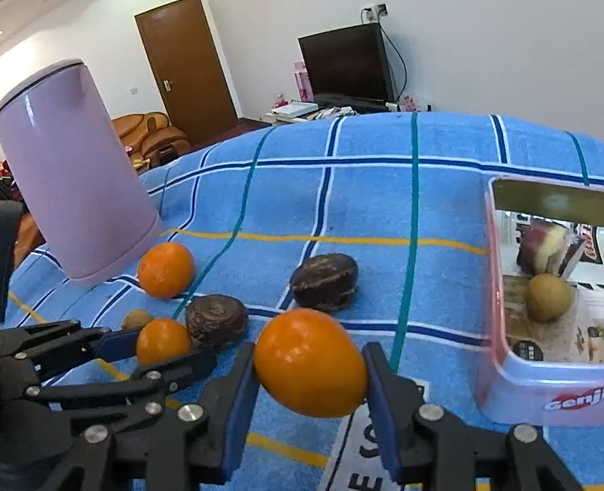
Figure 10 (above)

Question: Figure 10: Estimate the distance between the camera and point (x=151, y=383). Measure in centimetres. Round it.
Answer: 13

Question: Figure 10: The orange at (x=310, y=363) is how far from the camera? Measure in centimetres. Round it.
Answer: 9

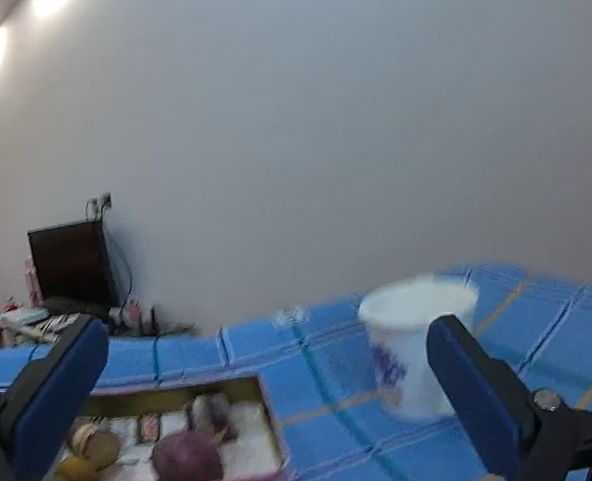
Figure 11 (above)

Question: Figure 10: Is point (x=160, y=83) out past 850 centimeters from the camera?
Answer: no

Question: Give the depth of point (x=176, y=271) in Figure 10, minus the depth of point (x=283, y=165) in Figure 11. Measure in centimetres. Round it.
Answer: -109

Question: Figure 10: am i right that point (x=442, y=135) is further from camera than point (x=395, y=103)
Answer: no

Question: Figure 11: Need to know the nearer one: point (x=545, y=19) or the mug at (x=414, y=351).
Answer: mug at (x=414, y=351)

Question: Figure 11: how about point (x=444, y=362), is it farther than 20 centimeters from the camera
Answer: no

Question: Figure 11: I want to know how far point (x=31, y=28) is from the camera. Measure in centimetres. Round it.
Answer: 192

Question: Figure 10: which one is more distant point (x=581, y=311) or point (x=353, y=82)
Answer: point (x=353, y=82)

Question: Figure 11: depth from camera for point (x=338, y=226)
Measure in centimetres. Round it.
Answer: 128

